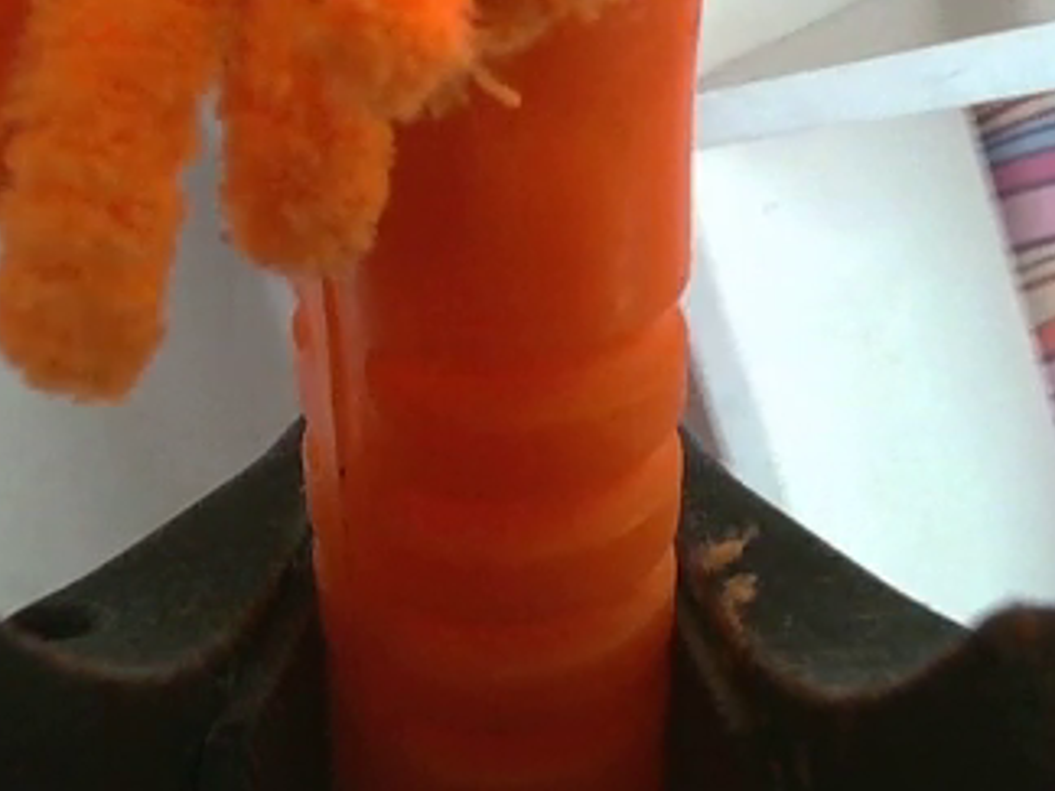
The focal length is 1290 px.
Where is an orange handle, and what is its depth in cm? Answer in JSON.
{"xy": [496, 369], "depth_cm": 6.9}
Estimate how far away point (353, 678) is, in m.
0.08
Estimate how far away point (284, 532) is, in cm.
9.2
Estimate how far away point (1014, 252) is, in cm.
67.5
